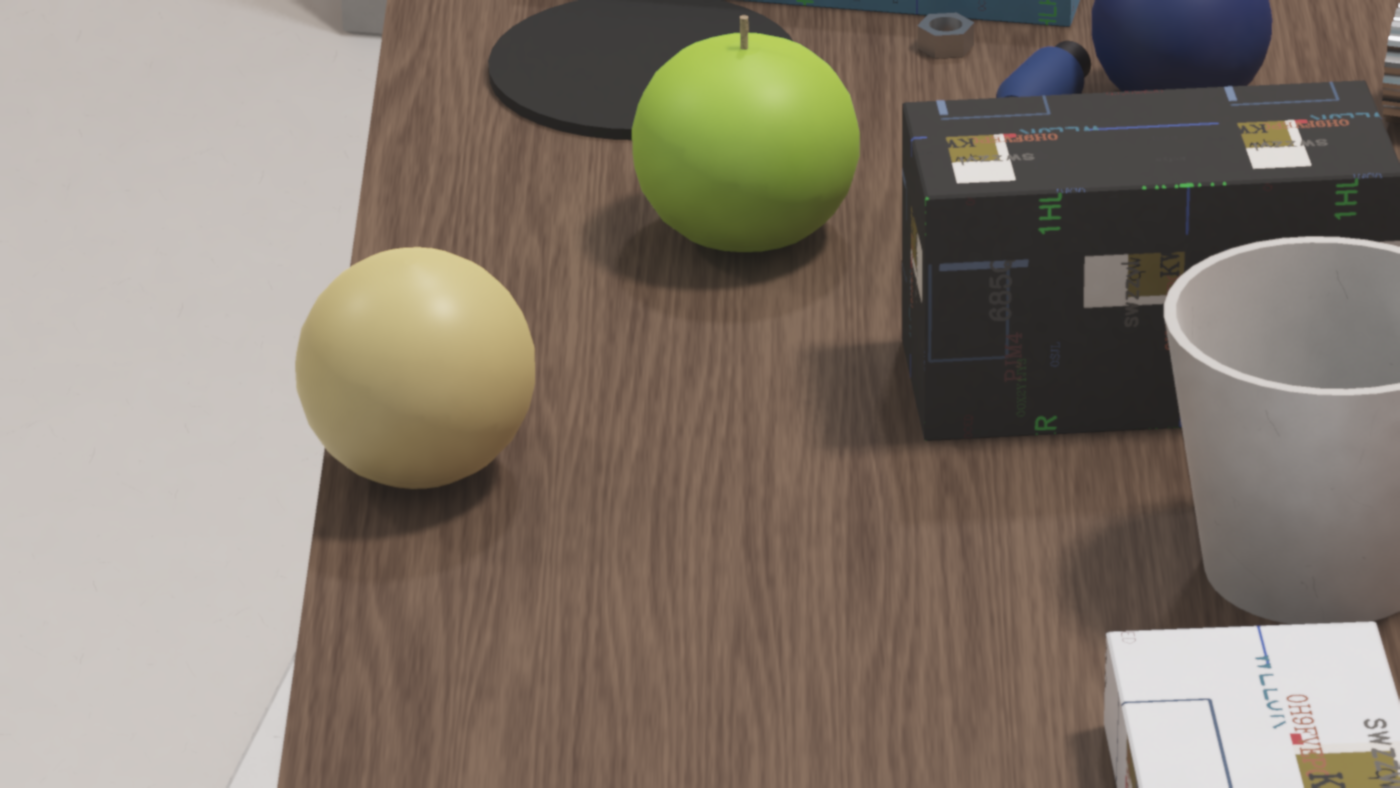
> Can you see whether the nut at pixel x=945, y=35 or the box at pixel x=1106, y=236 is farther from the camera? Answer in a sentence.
Comparing the box at pixel x=1106, y=236 and the nut at pixel x=945, y=35, the more distant object is the nut.
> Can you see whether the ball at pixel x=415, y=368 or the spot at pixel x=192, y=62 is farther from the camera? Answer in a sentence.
Comparing the spot at pixel x=192, y=62 and the ball at pixel x=415, y=368, the more distant object is the spot at pixel x=192, y=62.
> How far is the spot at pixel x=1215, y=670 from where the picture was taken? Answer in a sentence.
The image puts the spot at pixel x=1215, y=670 at a depth of 1.35 m.
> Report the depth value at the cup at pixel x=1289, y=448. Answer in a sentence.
Measured from the camera, the cup at pixel x=1289, y=448 is 1.38 m away.
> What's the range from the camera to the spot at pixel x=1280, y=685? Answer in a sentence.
The range from the camera to the spot at pixel x=1280, y=685 is 1.34 m.
